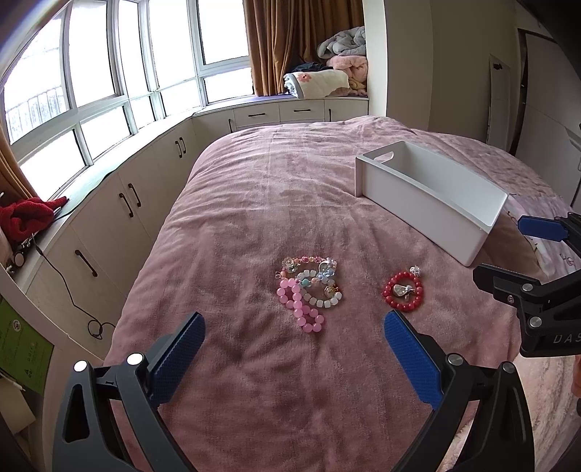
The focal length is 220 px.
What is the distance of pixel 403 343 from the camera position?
90 mm

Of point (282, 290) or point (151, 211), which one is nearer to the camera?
point (282, 290)

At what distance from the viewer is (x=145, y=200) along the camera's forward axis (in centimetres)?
90.5

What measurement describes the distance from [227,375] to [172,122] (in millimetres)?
1736

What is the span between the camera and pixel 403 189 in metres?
0.349

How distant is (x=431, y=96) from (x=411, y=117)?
313mm

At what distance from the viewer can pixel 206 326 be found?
0.270 m

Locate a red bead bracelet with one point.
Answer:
(402,291)

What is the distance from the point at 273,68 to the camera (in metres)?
1.519

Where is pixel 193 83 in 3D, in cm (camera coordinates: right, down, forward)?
(-102.8, -172.7, 165.3)

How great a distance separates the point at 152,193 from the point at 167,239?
0.785 m

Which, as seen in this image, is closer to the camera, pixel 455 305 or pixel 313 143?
pixel 455 305

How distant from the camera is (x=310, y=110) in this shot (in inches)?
58.35

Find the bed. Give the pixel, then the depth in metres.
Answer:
(254, 203), 0.450 metres

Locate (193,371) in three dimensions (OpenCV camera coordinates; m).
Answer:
(-0.123, 0.149, 0.227)

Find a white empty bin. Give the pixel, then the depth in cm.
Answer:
(432, 196), 29.3 cm

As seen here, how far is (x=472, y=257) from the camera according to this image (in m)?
0.280

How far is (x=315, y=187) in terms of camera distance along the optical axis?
483mm

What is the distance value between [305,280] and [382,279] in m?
0.117

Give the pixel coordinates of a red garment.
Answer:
(25, 218)

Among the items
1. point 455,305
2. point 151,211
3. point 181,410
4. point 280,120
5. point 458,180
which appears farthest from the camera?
point 280,120
